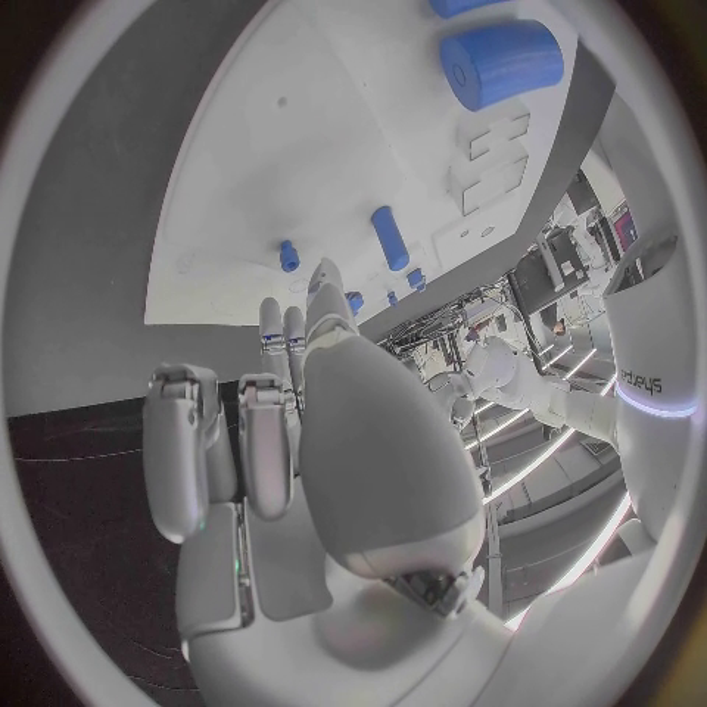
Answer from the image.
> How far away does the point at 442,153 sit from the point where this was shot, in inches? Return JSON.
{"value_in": 4.2}
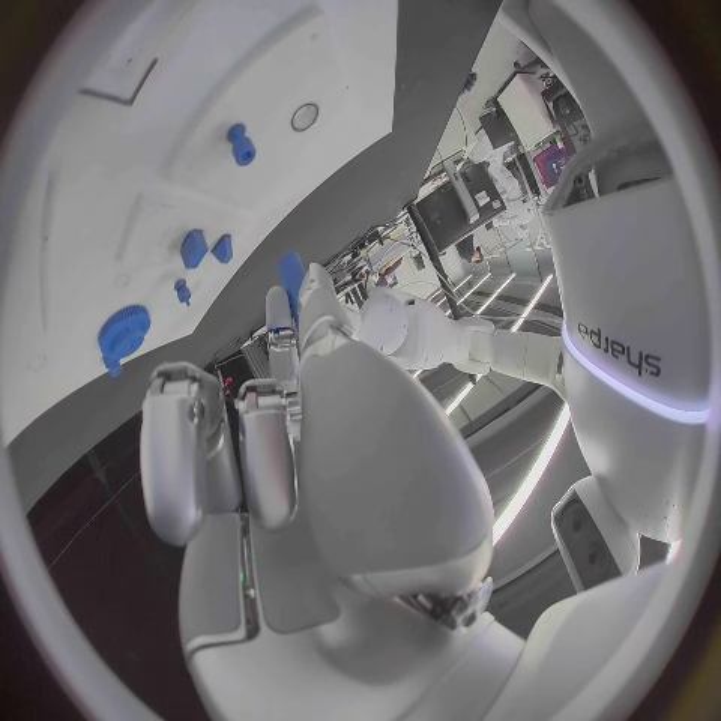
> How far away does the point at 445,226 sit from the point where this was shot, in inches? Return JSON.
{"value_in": 43.3}
